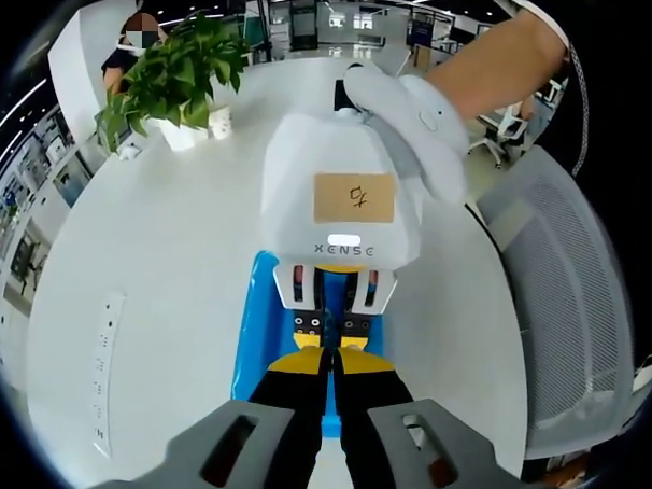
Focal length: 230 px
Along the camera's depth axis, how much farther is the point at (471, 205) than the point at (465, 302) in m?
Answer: 0.092 m
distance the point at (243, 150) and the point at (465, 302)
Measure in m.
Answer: 0.478 m
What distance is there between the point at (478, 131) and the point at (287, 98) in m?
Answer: 2.294 m
